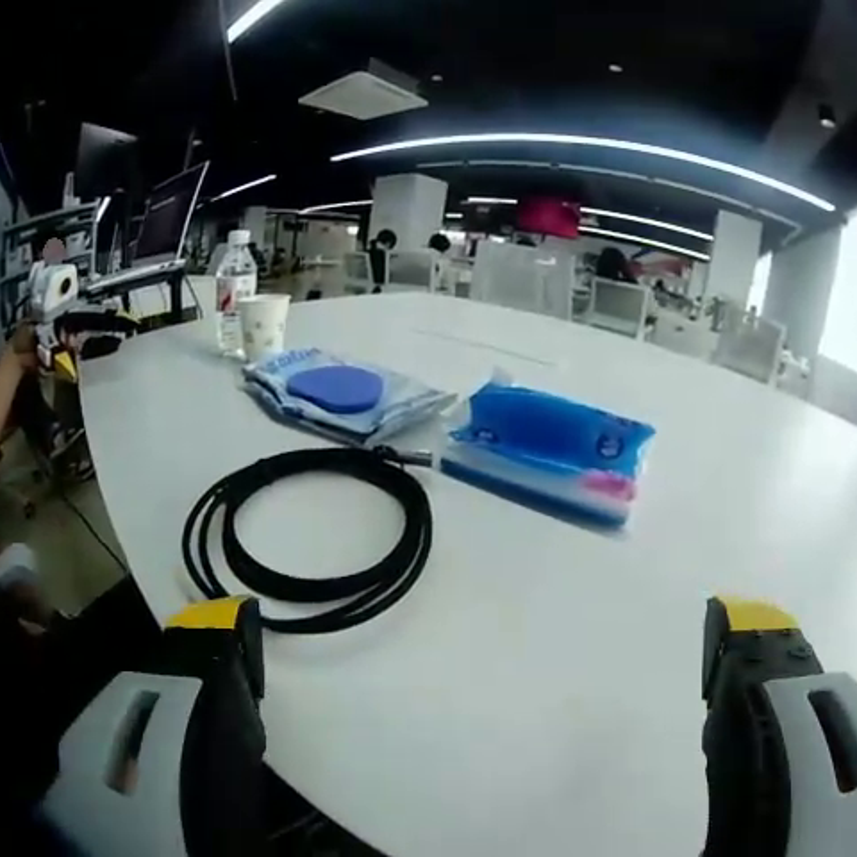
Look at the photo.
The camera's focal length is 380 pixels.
Q1. Next: overall length of the blue pouch at column 545, row 450.
A. 0.13 m B. 0.26 m C. 0.52 m D. 0.06 m
A1. A

Q2. Can I get the width of the blue pouch at column 545, row 450?
A. 0.04 m B. 0.07 m
A2. B

Q3. Estimate the distance from the camera to the bottle at column 236, row 277.
A. 0.40 m B. 0.62 m
A3. A

